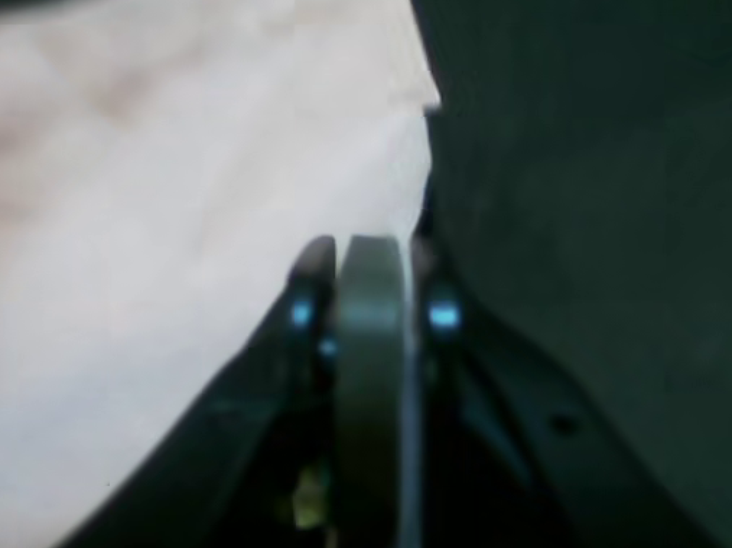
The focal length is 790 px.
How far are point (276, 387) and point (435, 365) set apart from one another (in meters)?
0.020

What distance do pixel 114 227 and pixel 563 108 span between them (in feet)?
0.310

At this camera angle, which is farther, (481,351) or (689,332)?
(689,332)

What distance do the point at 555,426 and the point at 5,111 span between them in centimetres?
13.7

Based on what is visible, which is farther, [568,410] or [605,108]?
[605,108]

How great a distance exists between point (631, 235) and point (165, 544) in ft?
0.409

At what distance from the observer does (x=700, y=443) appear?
0.526 ft

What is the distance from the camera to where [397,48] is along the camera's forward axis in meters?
0.165

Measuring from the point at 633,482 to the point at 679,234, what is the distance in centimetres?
10.3

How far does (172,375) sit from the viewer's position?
0.162 meters

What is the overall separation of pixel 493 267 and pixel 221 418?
0.304ft

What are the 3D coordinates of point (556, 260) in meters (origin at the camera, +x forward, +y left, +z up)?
(0.163, -0.039, 0.002)

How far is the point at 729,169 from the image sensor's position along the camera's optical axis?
0.530ft

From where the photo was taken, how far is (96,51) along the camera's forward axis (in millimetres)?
168

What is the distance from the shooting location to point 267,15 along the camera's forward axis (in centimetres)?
16.7

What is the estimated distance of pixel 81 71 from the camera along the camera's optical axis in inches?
6.61

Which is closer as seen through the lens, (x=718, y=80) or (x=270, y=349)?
(x=270, y=349)

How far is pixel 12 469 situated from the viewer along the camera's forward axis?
157mm

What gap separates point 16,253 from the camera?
166 millimetres

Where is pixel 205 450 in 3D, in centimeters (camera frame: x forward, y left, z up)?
(7.7, 1.6, -1.8)

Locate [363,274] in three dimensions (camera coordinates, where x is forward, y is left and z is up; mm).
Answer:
(100, 0, 0)
